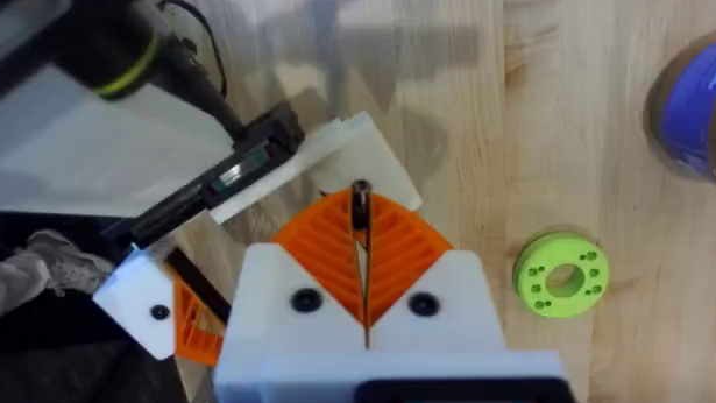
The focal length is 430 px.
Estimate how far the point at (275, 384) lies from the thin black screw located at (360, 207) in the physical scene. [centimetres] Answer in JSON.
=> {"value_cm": 9}
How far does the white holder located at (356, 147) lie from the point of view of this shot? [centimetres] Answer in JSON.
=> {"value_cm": 20}
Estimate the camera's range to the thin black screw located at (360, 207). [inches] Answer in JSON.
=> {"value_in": 7}
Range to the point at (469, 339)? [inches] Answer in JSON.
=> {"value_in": 5}
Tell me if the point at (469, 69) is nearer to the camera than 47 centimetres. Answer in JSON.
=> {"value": true}
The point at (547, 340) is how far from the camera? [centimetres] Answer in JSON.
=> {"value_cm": 46}
